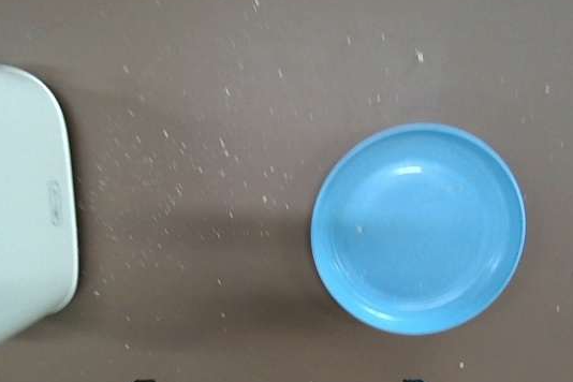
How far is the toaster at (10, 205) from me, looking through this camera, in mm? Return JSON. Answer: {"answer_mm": 307}
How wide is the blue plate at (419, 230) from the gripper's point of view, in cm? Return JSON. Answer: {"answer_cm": 19.8}
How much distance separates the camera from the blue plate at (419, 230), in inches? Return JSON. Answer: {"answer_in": 15.8}
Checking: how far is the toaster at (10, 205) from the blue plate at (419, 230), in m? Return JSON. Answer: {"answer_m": 0.343}
